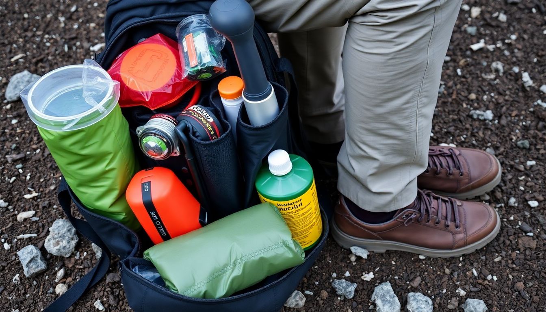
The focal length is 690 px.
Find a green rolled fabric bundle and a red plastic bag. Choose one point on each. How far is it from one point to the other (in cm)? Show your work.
Green rolled fabric bundle: pixel (86, 135), depth: about 103.0 cm
Red plastic bag: pixel (150, 74), depth: about 107.9 cm
Gap across the image: about 13.0 cm
Depth gap = 107.9 - 103.0 = 4.9 cm
Distance = sqrt(gap across the image^2 + depth gap^2) = sqrt(13.0^2 + 4.9^2) = 13.9 cm
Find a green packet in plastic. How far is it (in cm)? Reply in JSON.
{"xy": [227, 254], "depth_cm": 104.2}
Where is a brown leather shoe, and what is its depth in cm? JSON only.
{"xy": [421, 228], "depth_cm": 122.8}
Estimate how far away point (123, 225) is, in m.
1.110
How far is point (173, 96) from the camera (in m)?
1.093
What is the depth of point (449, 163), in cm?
130.4
